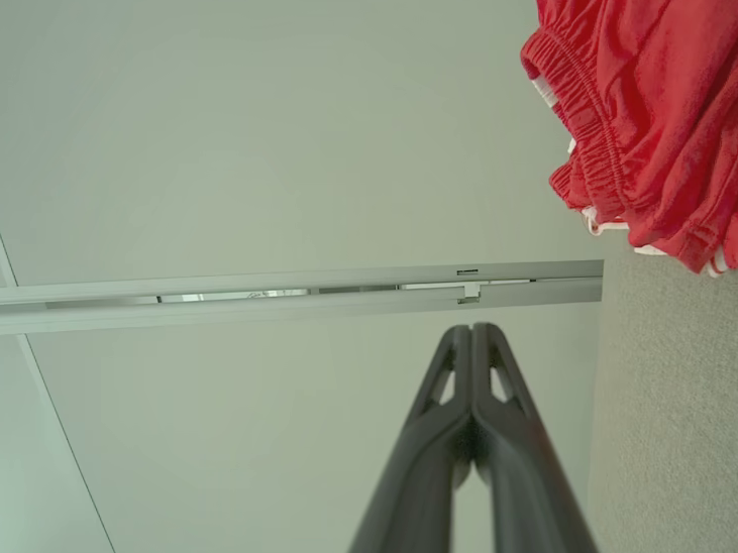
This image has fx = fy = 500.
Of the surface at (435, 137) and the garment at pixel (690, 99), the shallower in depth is the garment at pixel (690, 99).
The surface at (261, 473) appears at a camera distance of 75.6 cm.
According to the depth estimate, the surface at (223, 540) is 80.1 cm from the camera.
